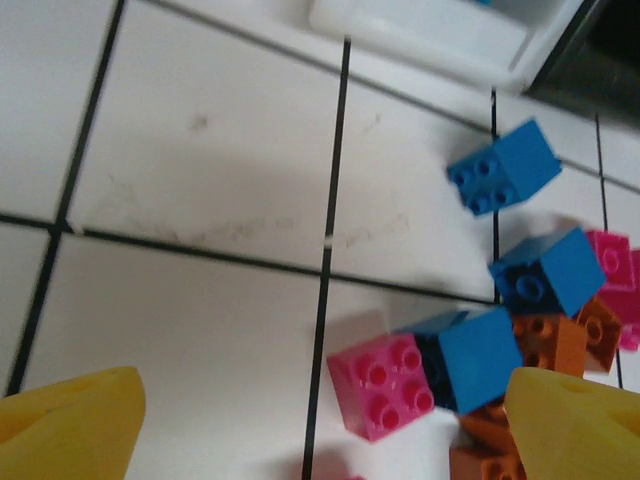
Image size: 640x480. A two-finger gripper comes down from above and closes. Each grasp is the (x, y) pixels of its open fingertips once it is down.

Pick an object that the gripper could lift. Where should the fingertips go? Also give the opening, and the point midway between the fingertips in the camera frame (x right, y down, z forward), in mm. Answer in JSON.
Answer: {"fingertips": [[463, 132], [514, 219]], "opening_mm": 55, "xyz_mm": [92, -35, 211]}

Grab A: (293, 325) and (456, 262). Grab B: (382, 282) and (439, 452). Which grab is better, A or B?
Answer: B

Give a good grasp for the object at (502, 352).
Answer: [[399, 303], [433, 428]]

